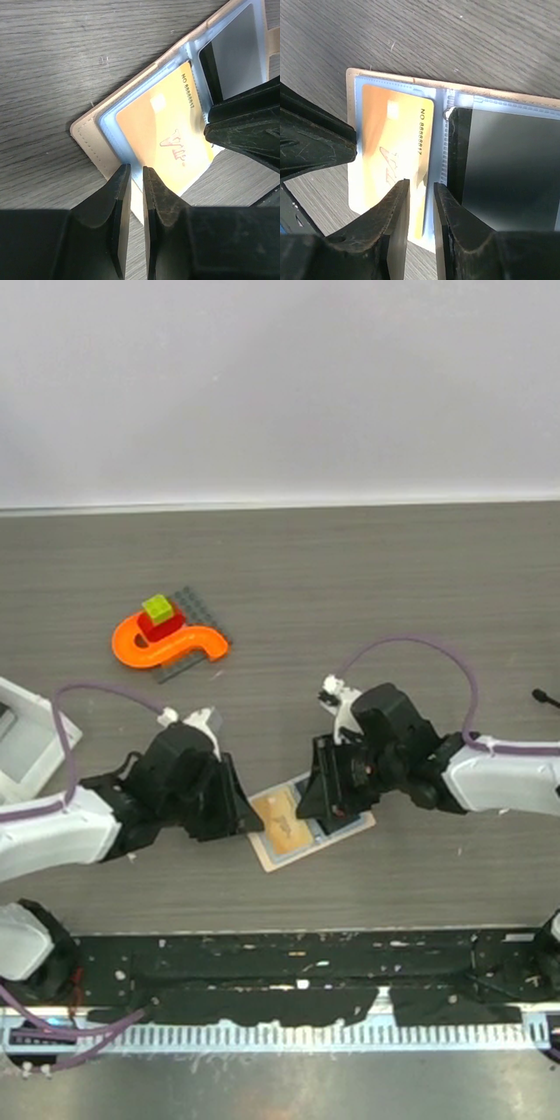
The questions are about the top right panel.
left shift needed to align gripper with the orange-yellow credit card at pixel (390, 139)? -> yes
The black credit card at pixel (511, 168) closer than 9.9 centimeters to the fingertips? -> yes
